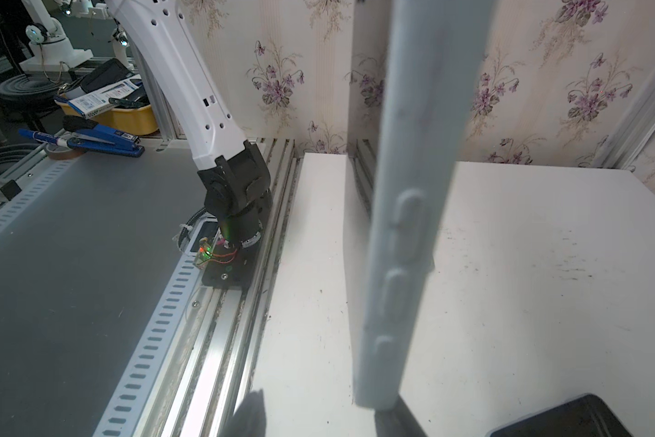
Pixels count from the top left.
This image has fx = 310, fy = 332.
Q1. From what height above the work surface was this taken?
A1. Approximately 14.5 in

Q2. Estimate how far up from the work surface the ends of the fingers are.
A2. Approximately 10.5 in

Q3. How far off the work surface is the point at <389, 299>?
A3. Approximately 12.6 in

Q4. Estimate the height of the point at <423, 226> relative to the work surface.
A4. Approximately 13.2 in

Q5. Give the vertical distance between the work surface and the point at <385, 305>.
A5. Approximately 12.6 in

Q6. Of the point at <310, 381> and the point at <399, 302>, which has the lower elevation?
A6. The point at <310, 381>

